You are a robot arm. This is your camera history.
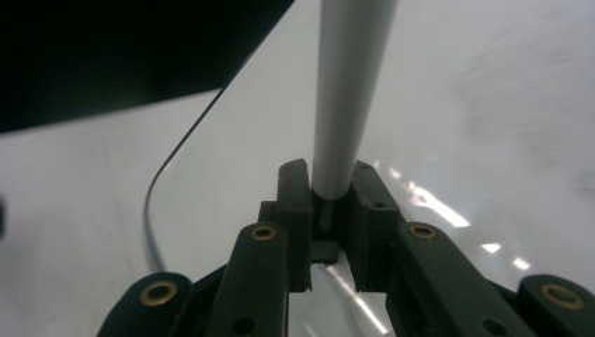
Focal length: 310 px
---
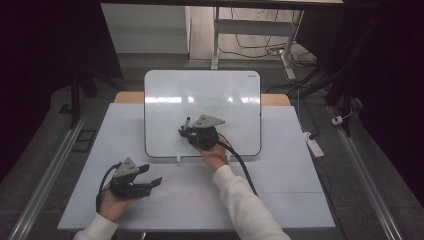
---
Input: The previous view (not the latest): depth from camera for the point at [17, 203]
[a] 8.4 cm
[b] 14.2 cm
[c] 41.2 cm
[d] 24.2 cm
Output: d
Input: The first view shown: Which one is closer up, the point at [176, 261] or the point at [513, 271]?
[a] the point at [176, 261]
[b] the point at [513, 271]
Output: b
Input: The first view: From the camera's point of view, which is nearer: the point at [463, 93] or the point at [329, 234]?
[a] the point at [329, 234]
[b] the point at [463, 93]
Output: a
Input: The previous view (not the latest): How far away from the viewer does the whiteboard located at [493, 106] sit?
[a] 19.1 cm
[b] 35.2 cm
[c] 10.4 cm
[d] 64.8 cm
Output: c
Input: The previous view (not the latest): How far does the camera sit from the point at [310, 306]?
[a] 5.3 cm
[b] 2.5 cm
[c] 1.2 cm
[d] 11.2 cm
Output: d
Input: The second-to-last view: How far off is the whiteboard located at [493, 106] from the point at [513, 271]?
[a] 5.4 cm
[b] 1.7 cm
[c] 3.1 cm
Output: a
